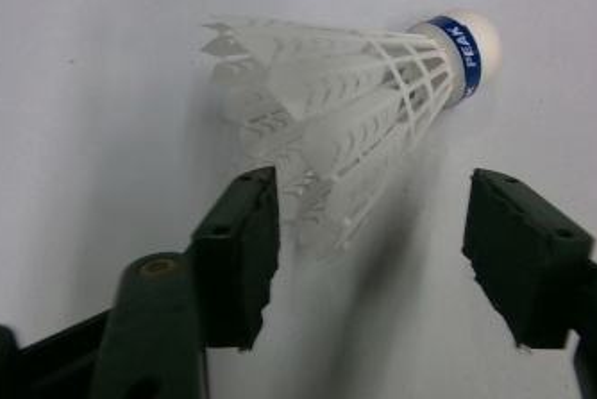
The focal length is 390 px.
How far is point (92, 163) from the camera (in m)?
0.12
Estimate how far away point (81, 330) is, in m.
0.06
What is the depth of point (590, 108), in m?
0.13
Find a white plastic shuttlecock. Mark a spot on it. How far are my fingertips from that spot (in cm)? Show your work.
Where the fingertips would meet: pixel (371, 210), depth ~ 11.4 cm
White plastic shuttlecock: pixel (342, 92), depth ~ 7.6 cm
Forward = object depth - fingertip depth = 7.6 - 11.4 = -3.8 cm
Right of the fingertips ~ -0.9 cm
Down from the fingertips ~ -2.6 cm
Distance = sqrt(forward**2 + right**2 + down**2) = sqrt((-3.8)**2 + (-0.9)**2 + (-2.6)**2) = 4.7 cm
